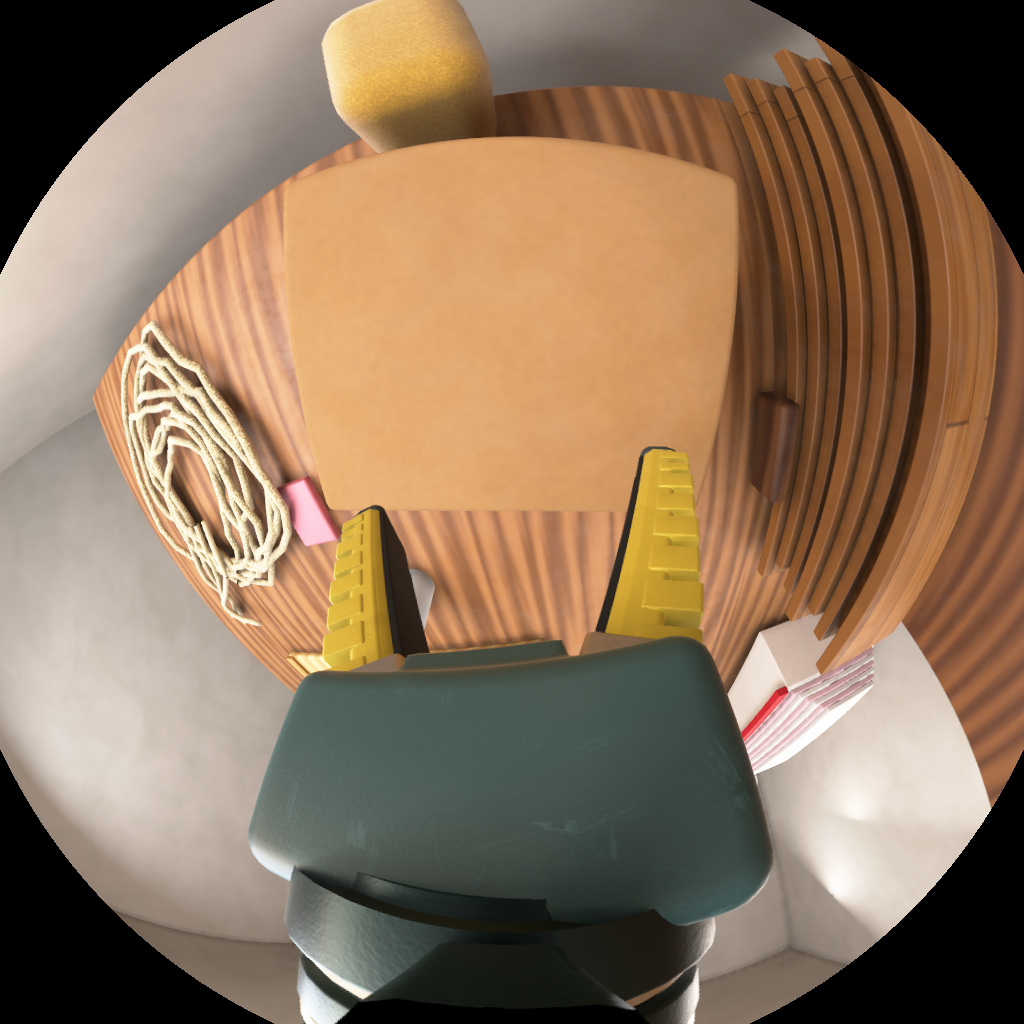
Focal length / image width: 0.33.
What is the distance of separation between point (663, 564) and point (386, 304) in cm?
19.8

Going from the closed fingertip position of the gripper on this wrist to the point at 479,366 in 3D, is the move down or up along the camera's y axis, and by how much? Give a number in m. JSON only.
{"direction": "up", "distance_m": 0.084}

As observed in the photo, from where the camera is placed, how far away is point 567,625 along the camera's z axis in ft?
2.134

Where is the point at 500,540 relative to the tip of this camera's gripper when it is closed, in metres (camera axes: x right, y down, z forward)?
(-0.018, 0.048, 0.395)

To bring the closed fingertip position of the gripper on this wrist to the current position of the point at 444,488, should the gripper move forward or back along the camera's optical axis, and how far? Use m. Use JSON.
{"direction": "forward", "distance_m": 0.095}

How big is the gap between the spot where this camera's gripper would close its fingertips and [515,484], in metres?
0.094

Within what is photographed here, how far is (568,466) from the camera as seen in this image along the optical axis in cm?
22.5

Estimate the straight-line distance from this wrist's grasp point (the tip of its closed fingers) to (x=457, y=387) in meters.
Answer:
0.098

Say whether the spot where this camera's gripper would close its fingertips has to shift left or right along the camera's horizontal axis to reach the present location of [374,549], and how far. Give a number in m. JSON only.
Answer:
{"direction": "left", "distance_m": 0.047}

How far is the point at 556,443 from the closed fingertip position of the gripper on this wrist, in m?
0.091

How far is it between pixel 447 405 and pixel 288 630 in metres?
0.834

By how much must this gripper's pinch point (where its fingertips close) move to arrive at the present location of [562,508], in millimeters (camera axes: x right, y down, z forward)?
(36, 0, 103)

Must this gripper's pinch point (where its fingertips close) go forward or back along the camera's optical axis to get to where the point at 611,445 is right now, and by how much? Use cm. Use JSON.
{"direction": "forward", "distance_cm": 7.5}

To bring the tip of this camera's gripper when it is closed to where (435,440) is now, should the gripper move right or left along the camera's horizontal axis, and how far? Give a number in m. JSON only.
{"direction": "left", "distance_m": 0.050}

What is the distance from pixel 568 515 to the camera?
1.667 feet

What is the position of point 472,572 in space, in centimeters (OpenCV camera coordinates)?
(-6.8, 10.4, 57.4)

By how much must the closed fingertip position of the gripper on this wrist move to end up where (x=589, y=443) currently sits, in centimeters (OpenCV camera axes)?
(5.1, -4.2, 7.5)

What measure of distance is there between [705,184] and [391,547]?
269 mm

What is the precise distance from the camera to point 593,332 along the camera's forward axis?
0.176 m

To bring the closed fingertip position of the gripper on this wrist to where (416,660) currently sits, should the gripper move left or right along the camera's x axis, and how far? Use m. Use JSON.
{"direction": "left", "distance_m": 0.018}
